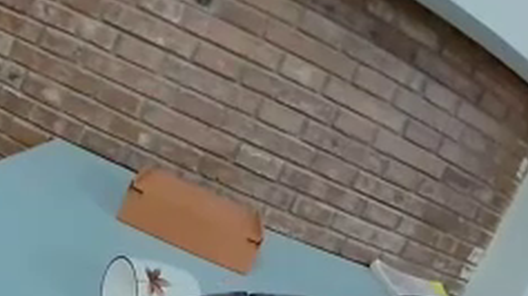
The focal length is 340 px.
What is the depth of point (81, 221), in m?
0.48
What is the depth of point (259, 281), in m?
0.55
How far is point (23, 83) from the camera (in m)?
0.73
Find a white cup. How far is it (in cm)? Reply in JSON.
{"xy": [137, 281], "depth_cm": 31.1}
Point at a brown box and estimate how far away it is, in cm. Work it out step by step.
Pixel: (168, 208)
Opposite edges: (130, 189), (258, 247)
Span in pixels = sqrt((258 - 130)^2 + (247 - 189)^2) = 141 px
Actual span ≈ 23.0 cm
Distance from the camera = focal length * actual span / span in pixels = 340 * 23.0 / 141 = 55.5 cm
